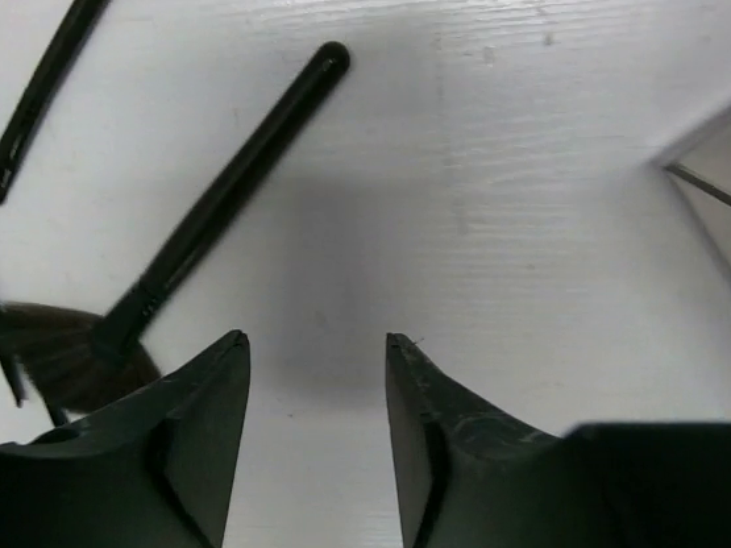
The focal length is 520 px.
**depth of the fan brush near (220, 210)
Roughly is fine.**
18cm

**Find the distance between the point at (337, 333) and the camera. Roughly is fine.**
20cm

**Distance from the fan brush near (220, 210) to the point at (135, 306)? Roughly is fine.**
5cm

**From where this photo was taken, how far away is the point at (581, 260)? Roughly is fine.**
18cm

